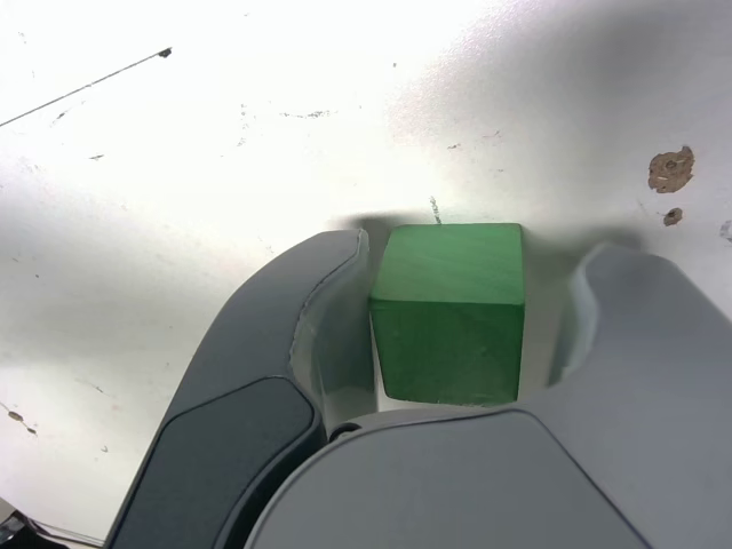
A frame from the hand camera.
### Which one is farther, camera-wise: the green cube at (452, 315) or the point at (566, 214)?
point at (566, 214)

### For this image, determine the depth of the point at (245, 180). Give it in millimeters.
151

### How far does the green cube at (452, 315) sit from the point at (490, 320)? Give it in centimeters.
0.9

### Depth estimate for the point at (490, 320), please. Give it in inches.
4.3

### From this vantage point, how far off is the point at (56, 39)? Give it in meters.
0.137

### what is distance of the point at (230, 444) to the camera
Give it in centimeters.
6.5

